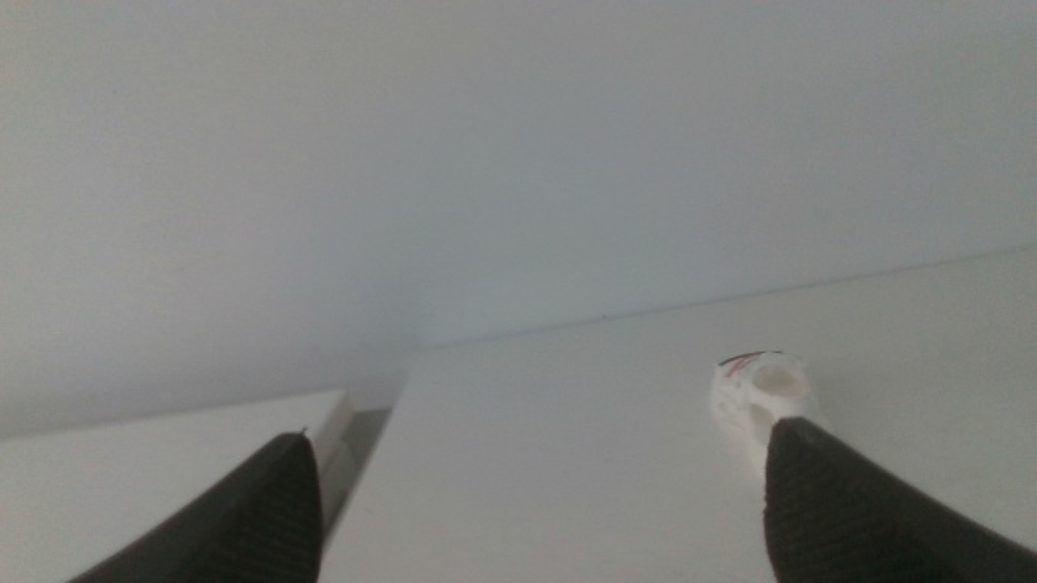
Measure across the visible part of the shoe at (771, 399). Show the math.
True size ≈ 6.0 cm
Endpoints: (726, 431), (806, 376)
Size in the image = √((806 - 726)² + (431 - 376)²) = 97 px
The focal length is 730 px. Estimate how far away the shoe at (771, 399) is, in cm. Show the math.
Depth = focal length · true size / size in the image = 730 · 6.0 / 97 = 45.2 cm
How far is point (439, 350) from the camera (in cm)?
67.5
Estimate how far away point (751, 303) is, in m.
0.624
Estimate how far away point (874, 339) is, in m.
0.530
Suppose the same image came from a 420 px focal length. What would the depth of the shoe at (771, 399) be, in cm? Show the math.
Depth = focal length · true size / size in the image = 420 · 6.0 / 97 = 26.0 cm
